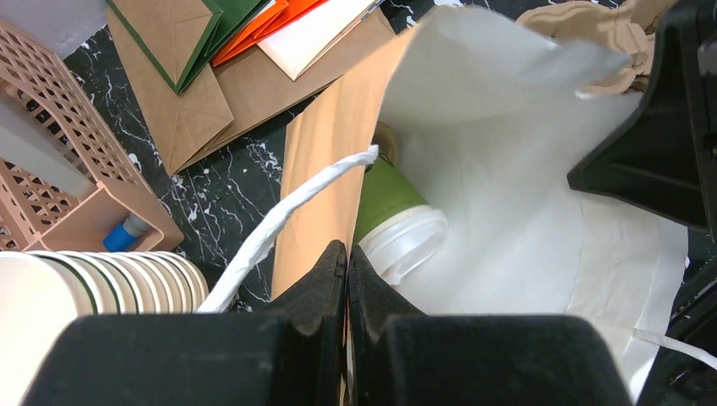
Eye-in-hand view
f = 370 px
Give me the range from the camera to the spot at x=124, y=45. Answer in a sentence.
That's 18.1 inches.
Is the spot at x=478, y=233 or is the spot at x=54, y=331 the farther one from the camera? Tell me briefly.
The spot at x=478, y=233, by depth.
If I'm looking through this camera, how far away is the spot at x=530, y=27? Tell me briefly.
About 13.8 inches.
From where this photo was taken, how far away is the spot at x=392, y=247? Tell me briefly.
10.6 inches or so.
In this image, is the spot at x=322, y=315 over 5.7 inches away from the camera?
No.
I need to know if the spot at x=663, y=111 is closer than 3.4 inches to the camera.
No.
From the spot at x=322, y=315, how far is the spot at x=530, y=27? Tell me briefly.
About 15.0 inches apart.
